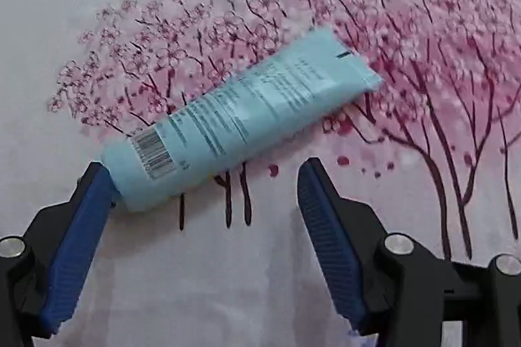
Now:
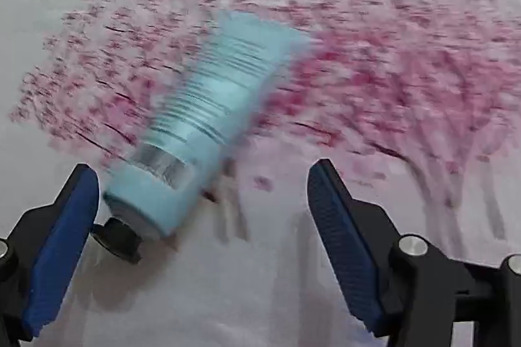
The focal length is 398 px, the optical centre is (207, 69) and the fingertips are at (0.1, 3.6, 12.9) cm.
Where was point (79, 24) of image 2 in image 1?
[112, 19]
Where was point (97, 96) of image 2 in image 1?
[125, 86]
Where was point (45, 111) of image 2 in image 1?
[77, 101]
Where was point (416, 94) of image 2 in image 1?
[435, 81]
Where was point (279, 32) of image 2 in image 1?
[299, 21]
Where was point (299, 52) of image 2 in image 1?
[318, 41]
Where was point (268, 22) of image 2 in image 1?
[289, 11]
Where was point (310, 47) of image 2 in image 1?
[329, 35]
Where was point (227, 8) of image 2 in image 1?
out of view
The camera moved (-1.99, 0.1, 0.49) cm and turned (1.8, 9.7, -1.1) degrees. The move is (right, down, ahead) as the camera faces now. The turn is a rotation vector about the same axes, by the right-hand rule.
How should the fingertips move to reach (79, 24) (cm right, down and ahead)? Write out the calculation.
In image 1: (112, 19)
Lens distortion: too large to triangulate
Estimated depth ≈ 18.9 cm
Right of the camera ≈ -6.3 cm
Down from the camera ≈ -2.2 cm
From the fingertips = (right, down, depth) − fingertips = (-6.3, -2.2, 18.9) − (0.1, 3.6, 12.9) = (-6.4, -5.8, 6.0) cm
Is that point where the fingertips would close? no
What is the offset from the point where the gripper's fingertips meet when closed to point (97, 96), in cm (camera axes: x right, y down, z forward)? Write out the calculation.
In image 1: (125, 86)
Lens distortion: small
Without the rotation = (125, 86) rotated by (-1.8, -9.7, 1.1) degrees = (51, 97)
Shift in x = 51 − 97 = -46 px
Pixels from centre = 51 − 207 = -156 px
Depth = (focal length × move right − pixels from centre × move ahead) ÷ shift = (398 × (-1.99) − (-156) × 0.49) ÷ (-46) = (-792.02 − (-76.44)) ÷ (-46) = -715.58 ÷ (-46) = 15.6 cm
Right of the camera = (x − centre x) × depth ÷ focal length = (97 − 207) × 15.6 ÷ 398 = -4.3 cm
Down from the camera = (y − centre y) × depth ÷ focal length = (96 − 69) × 15.6 ÷ 398 = 1.1 cm
From the fingertips = (right, down, depth) − fingertips = (-4.3, 1.1, 15.6) − (0.1, 3.6, 12.9) = (-4.4, -2.5, 2.7) cm
Is that point where the fingertips would close? no
